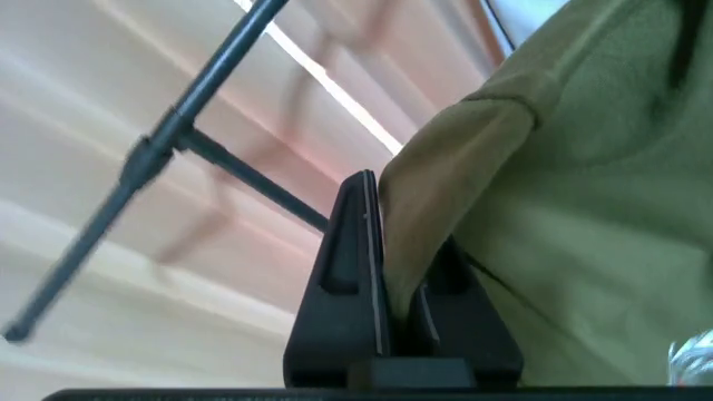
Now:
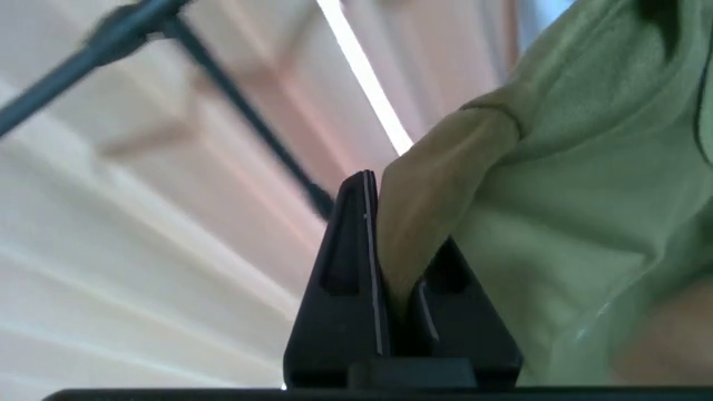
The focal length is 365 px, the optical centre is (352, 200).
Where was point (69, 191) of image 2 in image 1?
[139, 302]
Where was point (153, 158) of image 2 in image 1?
[201, 251]
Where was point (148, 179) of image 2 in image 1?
[202, 271]
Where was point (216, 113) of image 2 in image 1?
[244, 193]
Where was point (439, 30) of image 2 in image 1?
[420, 54]
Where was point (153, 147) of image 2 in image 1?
[199, 242]
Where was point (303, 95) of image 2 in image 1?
[316, 152]
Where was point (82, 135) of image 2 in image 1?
[138, 250]
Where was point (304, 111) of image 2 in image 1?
[321, 166]
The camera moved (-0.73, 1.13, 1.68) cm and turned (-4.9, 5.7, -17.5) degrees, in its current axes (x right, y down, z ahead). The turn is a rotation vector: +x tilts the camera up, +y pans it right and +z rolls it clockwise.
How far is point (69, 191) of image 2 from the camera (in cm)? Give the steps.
Match in image 1: (139, 302)
Lens distortion: small
Without the rotation = (139, 302) rotated by (4.9, -5.7, 17.5) degrees = (73, 198)
Parallax in y = 198 − 191 = 7 px, too small to triangulate
Depth ≈ 50.9 cm
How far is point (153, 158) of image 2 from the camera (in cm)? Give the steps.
Match in image 1: (201, 251)
Lens distortion: small
Without the rotation = (201, 251) rotated by (4.9, -5.7, 17.5) degrees = (153, 166)
Parallax in y = 166 − 158 = 8 px, too small to triangulate
Depth ≈ 53.1 cm
